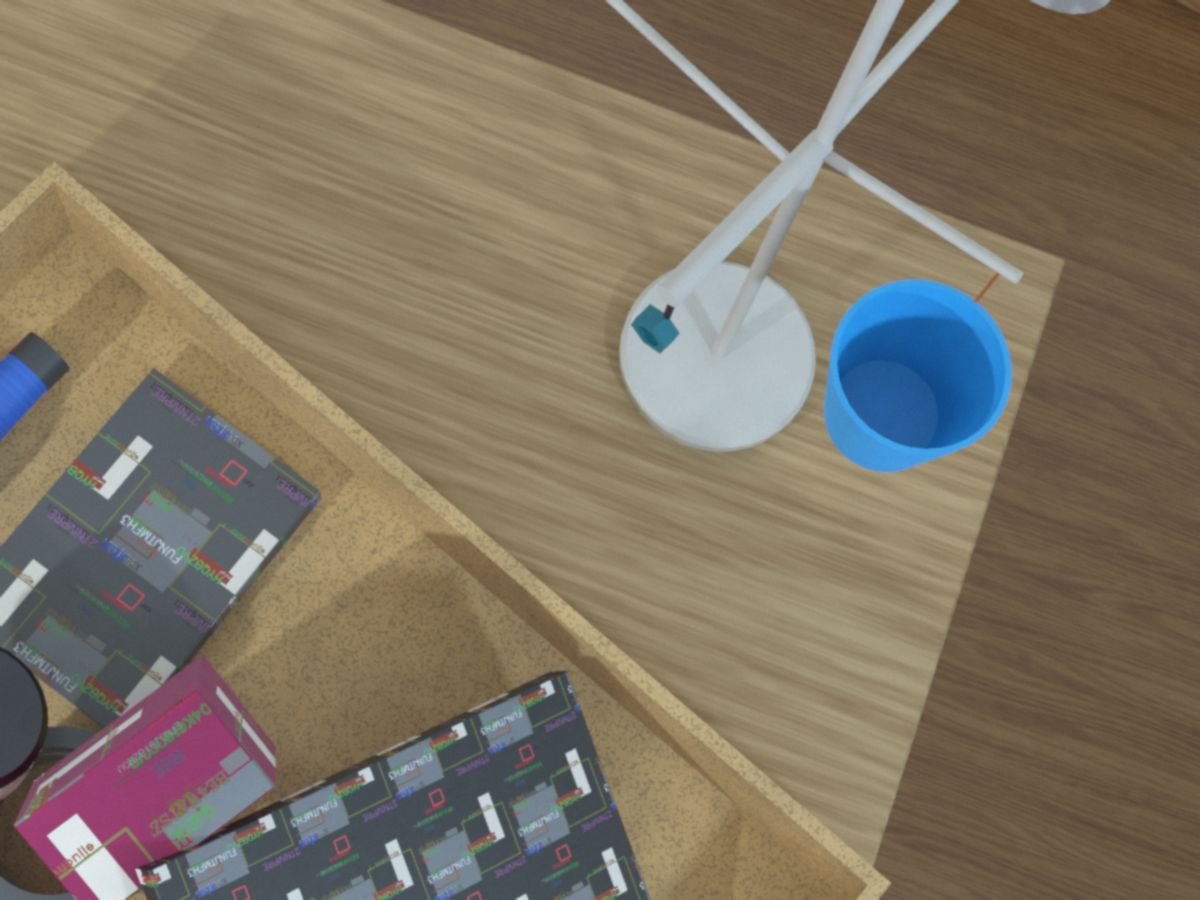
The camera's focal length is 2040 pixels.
How much larger is the depth of the book located at x=143, y=549 than that of the nut located at x=655, y=329 (cm)? Roughly is fine.
=> 21
How far from the book located at x=143, y=549 is the cup located at x=914, y=375 (cm)? Roughly is fine.
=> 44
How far apart are the box located at x=148, y=785 and pixel x=461, y=330 in real space, point to point (cm)? Roughly is fine.
=> 36
What's the range from the camera to the box located at x=148, y=785 (cm)? Roughly is fine.
=> 97
Along the viewing direction, how far away is the cup located at x=914, y=375 (cm)? Roughly is fine.
=> 99
How far is pixel x=339, y=796 from me, looking through this camera (cm)? Roughly is fine.
=> 101
Estimate how far from the lens pixel x=403, y=736 is. [cm] Roughly is fine.
=> 114
